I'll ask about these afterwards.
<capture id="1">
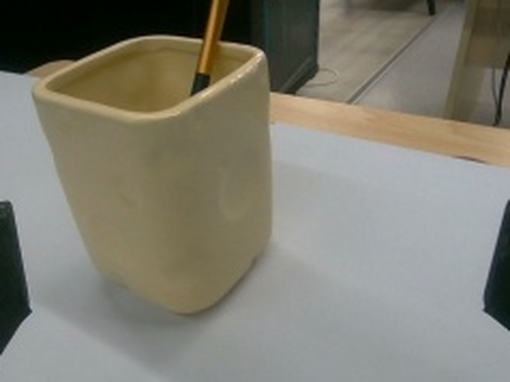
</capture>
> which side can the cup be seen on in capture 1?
left
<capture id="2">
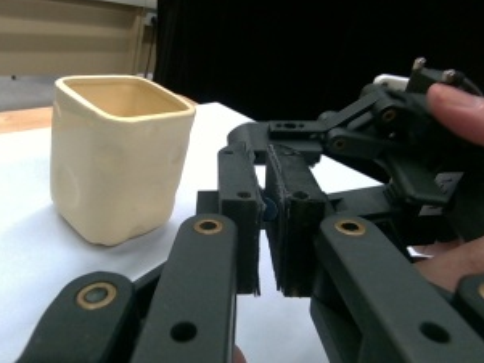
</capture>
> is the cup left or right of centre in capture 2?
left
